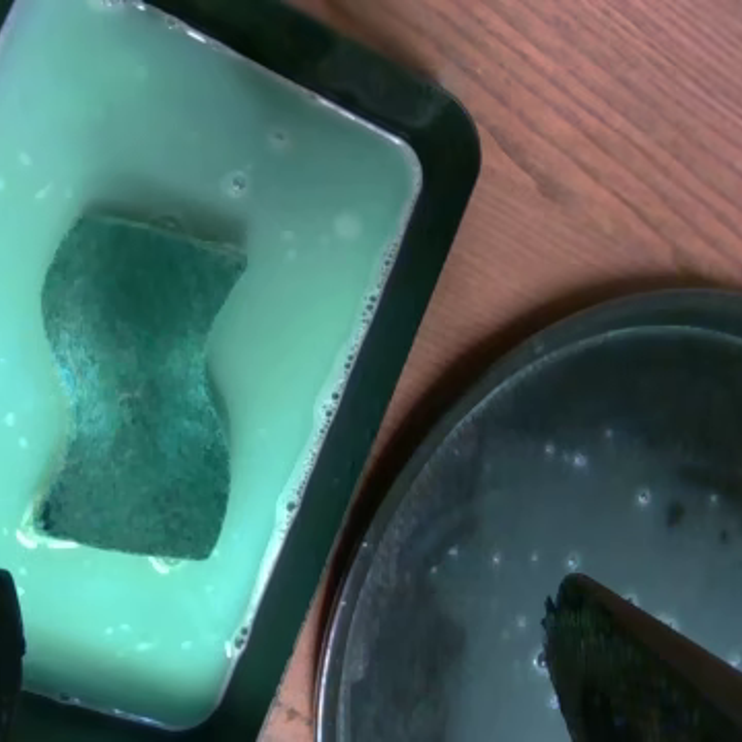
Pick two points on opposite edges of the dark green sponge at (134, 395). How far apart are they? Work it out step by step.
Physical size ~ 11.2 cm
Endpoints: (124, 550), (146, 225)
Size in the image = sqrt((146 - 124)**2 + (550 - 225)**2) = 326 px
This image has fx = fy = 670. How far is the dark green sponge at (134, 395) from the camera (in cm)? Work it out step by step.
Depth = focal length * physical size / size in the image = 670 * 11.2 / 326 = 23.0 cm
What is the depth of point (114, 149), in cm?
25.2
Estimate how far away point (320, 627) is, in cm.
28.1
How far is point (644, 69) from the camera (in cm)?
31.7
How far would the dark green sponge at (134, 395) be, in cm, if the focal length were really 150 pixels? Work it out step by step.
Depth = focal length * physical size / size in the image = 150 * 11.2 / 326 = 5.2 cm
